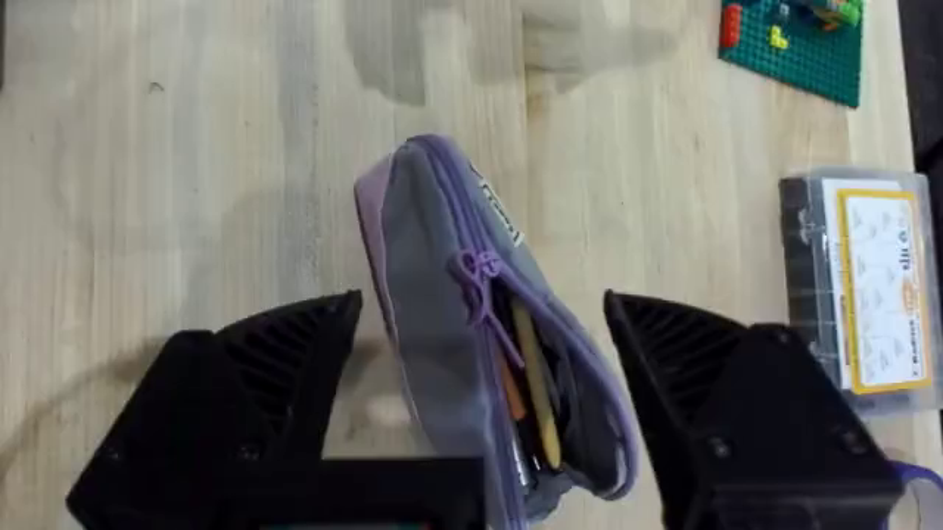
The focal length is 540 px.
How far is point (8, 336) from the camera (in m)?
0.260
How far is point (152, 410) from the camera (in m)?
0.120
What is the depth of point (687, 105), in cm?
42.0
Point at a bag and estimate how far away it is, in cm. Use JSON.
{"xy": [516, 396], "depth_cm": 24.9}
